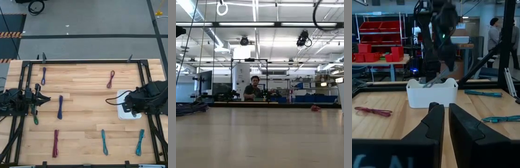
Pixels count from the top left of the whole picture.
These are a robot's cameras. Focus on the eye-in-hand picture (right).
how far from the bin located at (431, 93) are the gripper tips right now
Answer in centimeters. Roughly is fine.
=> 44 centimeters
